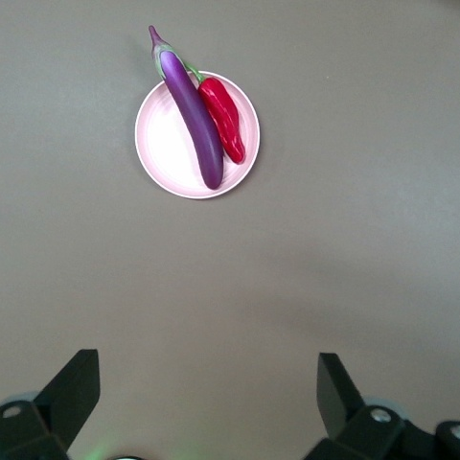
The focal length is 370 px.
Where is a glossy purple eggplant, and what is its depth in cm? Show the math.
Pixel: (170, 67)
Edges: (161, 39), (221, 181)
Span in pixels = √((221 - 161)² + (181 - 39)²) = 154 px
Real span ≈ 23.3 cm
Depth = focal length × real span / span in pixels = 370 × 23.3 / 154 = 56.0 cm
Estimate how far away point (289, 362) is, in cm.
67.3
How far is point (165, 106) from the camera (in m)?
0.599
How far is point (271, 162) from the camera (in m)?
0.622
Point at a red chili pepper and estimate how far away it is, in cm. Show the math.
Pixel: (221, 107)
Edges: (207, 76), (244, 157)
Span in pixels = √((244 - 207)² + (157 - 76)²) = 89 px
Real span ≈ 13.4 cm
Depth = focal length × real span / span in pixels = 370 × 13.4 / 89 = 55.7 cm
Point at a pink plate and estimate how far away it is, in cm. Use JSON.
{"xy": [164, 144], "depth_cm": 60.9}
